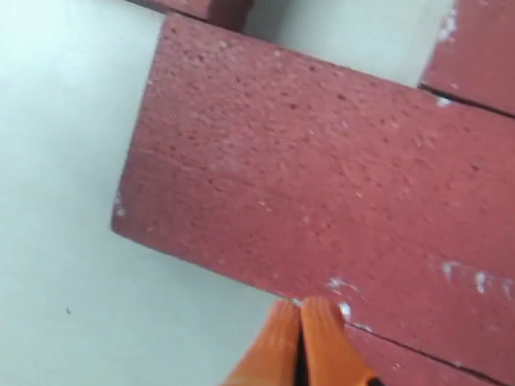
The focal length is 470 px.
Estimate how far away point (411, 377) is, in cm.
23.2
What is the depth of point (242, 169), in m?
0.23
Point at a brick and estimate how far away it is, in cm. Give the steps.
Location: (301, 176)
Endpoints: (337, 300), (404, 87)
Apparent size = sqrt((404 - 337)^2 + (300 - 87)^2) = 223 px
Actual size ≈ 10.7 cm
Distance from the camera = focal length * actual size / apparent size = 470 * 10.7 / 223 = 22.6 cm
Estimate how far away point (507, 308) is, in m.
0.22
